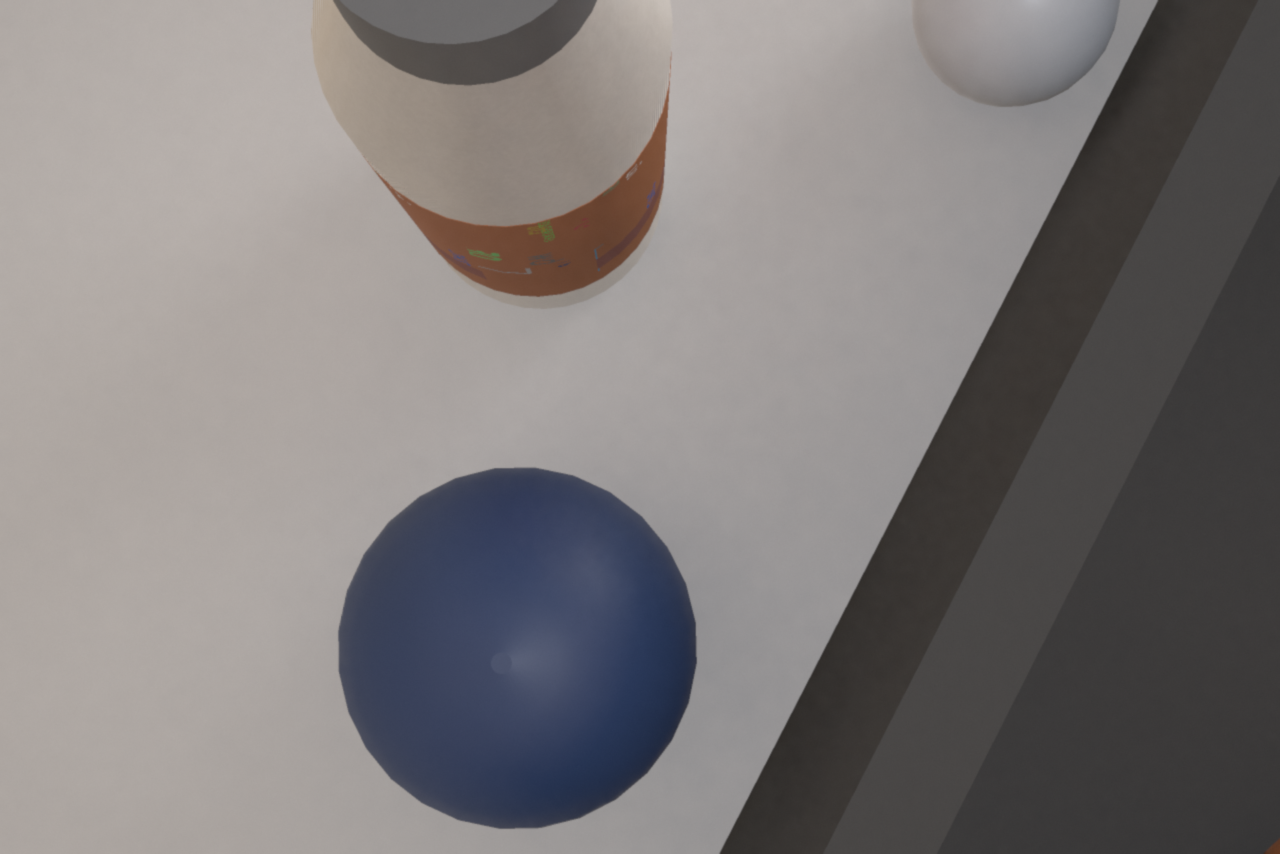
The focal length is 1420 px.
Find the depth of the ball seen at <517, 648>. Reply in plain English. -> Maybe 19.9 cm.
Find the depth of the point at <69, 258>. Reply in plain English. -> Maybe 26.0 cm.
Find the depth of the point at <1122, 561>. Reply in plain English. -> Maybe 25.3 cm.
